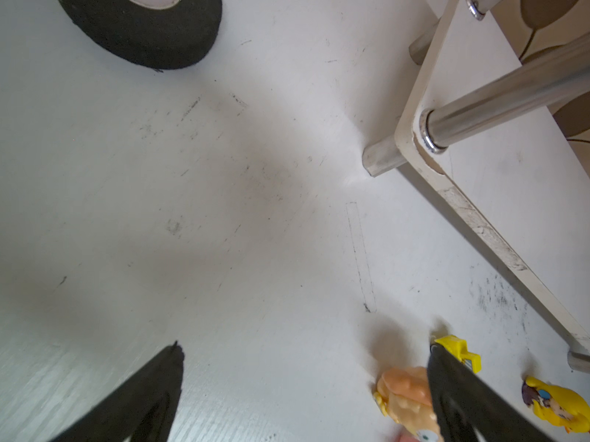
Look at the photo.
**lateral delta fingertips to the orange animal @ <404, 398>**
Right 68 mm.

**Homework: given the wrist camera view, must the robot's hand move up or down to point directly at the orange animal @ <404, 398>?**
Down.

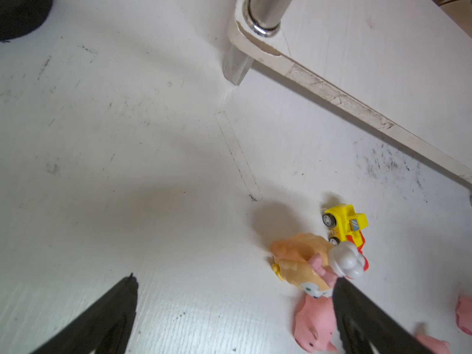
**lateral delta fingertips to the orange animal @ <298, 263>**
Right 46 mm.

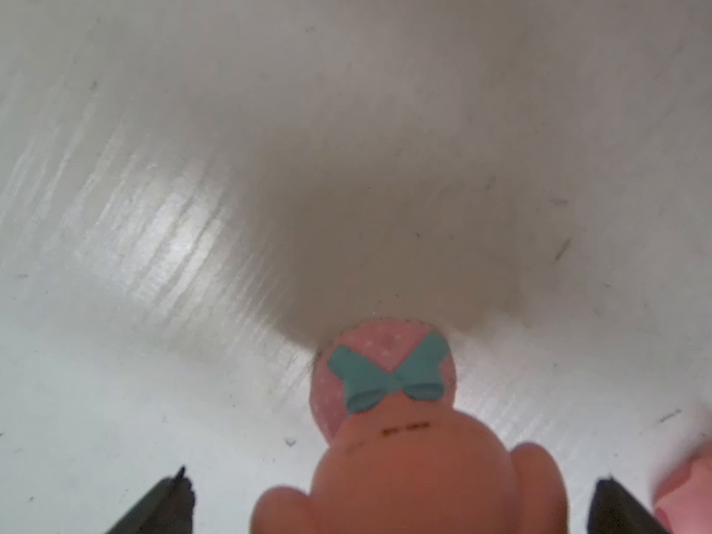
**lateral delta fingertips to the peach-pink toy**
Right 3 mm.

